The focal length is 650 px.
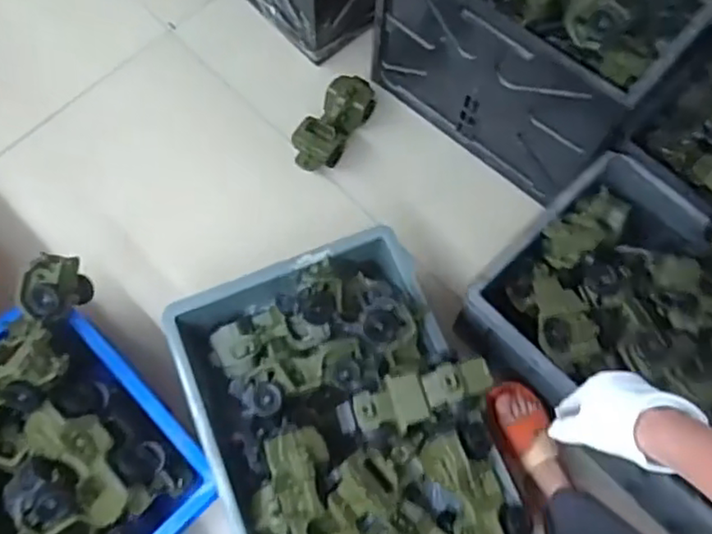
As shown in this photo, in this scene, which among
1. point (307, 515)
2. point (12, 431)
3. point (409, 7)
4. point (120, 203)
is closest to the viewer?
point (307, 515)

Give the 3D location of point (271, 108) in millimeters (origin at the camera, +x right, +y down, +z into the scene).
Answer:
(-155, -289, 1186)

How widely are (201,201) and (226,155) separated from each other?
0.309ft

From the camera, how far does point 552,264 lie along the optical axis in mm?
933

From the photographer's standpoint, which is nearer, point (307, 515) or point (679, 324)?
point (307, 515)

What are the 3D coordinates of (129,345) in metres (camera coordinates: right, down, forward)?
(-0.391, 0.135, 1.116)

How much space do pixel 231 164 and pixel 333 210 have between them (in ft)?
0.660

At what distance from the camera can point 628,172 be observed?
997 millimetres

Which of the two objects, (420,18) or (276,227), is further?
(276,227)

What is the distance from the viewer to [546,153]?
3.349 ft

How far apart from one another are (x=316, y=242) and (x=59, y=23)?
67.6 centimetres

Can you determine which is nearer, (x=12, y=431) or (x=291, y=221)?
(x=12, y=431)

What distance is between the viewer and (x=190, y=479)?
0.930 m

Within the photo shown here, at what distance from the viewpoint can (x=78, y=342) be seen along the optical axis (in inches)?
35.83

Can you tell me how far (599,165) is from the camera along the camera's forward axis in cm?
98.0

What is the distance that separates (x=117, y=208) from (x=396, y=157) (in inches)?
19.73

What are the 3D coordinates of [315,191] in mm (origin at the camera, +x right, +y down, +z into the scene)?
(-71, -132, 1143)

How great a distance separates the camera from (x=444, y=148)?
3.826 feet

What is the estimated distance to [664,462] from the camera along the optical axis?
18.18 inches

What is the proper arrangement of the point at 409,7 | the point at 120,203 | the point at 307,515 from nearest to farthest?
the point at 307,515 < the point at 409,7 < the point at 120,203

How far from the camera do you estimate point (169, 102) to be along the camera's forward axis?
3.942ft

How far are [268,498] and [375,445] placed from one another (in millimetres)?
162

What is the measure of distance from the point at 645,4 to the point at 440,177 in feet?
1.364
